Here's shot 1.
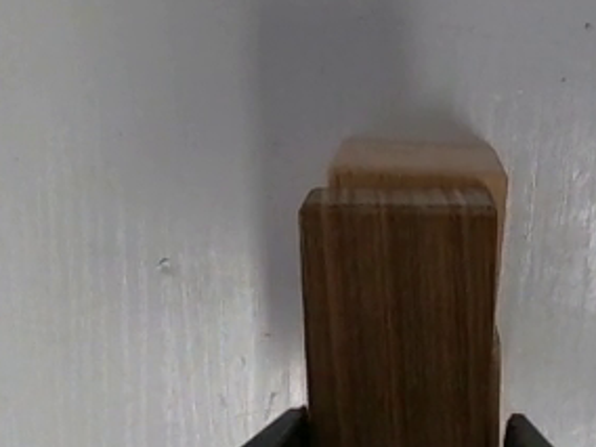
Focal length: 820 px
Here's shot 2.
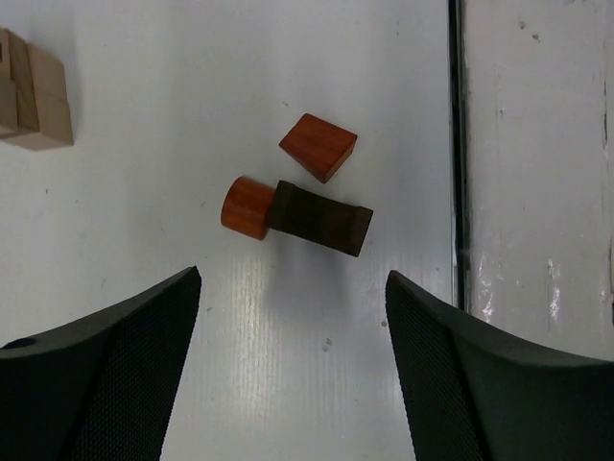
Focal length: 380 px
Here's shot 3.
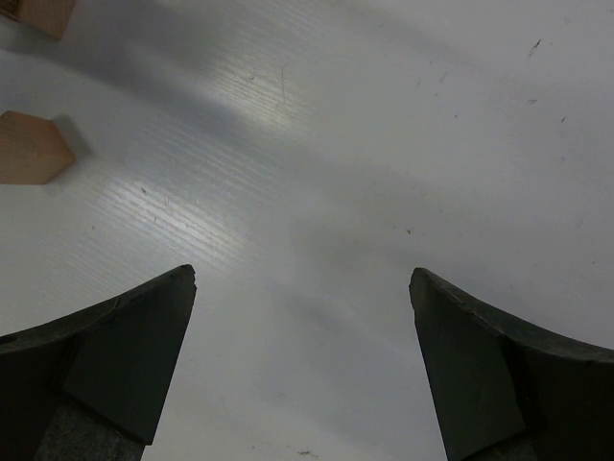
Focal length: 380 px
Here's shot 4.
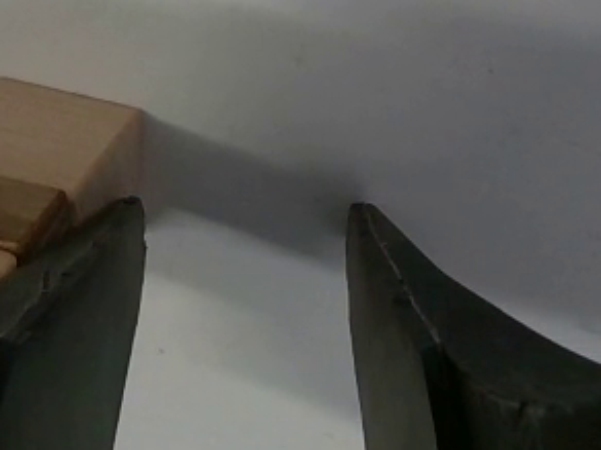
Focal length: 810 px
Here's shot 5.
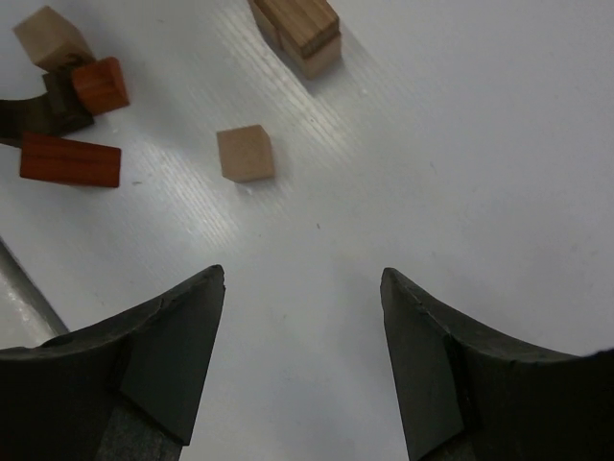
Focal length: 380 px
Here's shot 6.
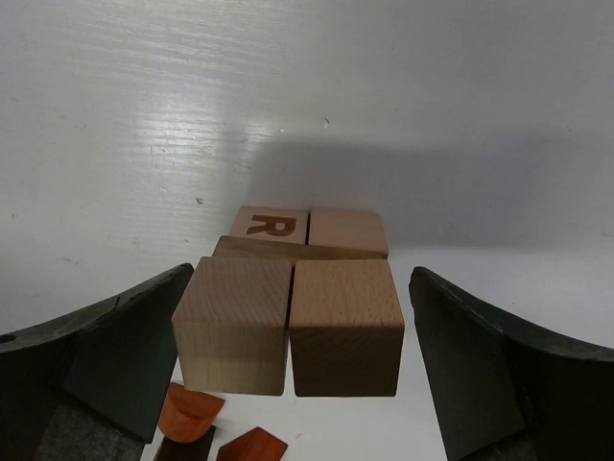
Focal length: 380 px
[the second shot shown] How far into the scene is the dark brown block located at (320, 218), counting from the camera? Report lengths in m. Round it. Roughly 0.23 metres from the viewpoint.
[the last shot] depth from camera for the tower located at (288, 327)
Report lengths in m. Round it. Roughly 0.10 metres.
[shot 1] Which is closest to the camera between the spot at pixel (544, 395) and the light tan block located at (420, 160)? That's the light tan block located at (420, 160).
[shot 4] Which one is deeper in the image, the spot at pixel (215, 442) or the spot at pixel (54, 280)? I think the spot at pixel (215, 442).
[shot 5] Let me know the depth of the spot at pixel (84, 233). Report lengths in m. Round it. I'd estimate 0.28 metres.
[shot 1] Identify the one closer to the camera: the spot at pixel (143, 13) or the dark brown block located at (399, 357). It looks like the dark brown block located at (399, 357) is nearer.
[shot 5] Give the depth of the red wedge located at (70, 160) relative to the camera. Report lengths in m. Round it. 0.26 metres or so.
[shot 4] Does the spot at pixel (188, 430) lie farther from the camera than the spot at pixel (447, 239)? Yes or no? yes
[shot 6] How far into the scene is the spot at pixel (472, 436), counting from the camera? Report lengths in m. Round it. I'd say 0.09 metres.
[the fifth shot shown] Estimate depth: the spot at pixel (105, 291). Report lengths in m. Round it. The camera is 0.28 metres from the spot at pixel (105, 291).
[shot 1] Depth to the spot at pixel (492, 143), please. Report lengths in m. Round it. The camera is 0.16 metres from the spot at pixel (492, 143).
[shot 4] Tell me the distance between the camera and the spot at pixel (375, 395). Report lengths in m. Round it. It's roughly 0.11 metres from the lens.
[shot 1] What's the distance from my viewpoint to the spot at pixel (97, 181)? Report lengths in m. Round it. I'd estimate 0.17 metres.
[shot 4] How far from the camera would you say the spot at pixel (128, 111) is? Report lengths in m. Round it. Around 0.14 metres.
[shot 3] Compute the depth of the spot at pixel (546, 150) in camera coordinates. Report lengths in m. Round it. It's about 0.21 metres away.
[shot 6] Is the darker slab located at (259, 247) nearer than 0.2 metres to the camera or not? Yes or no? yes
